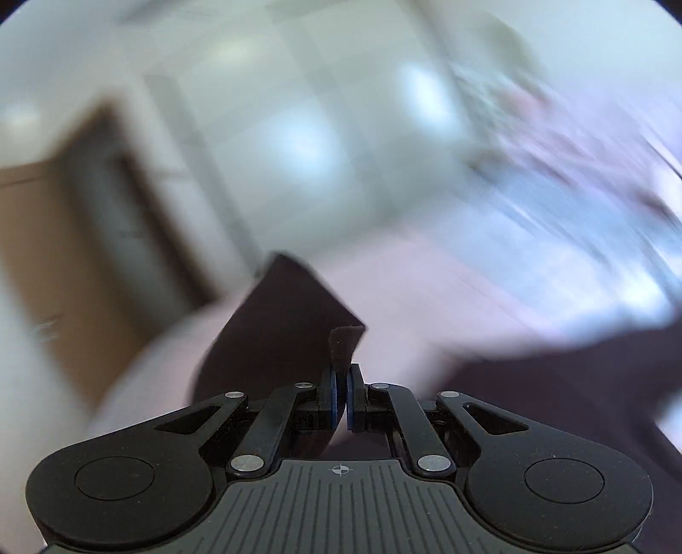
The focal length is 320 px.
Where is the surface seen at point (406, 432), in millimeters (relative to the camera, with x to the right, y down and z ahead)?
(14, 32, 69)

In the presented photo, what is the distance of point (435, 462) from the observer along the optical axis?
0.059m

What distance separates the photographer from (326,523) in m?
0.044

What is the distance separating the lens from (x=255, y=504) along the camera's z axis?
0.047 metres

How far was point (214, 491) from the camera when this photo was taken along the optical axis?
49mm

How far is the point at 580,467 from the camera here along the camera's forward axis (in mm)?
48

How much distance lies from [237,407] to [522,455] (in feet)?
0.238

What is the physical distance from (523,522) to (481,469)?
17mm

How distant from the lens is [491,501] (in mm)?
46

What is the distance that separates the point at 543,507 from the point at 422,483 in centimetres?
2.5

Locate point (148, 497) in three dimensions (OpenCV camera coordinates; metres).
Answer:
(-0.037, 0.038, 0.042)

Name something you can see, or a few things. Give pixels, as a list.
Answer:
- garment (554, 392)
- sleeve (277, 333)

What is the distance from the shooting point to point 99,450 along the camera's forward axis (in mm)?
50

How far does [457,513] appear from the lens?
0.148 ft
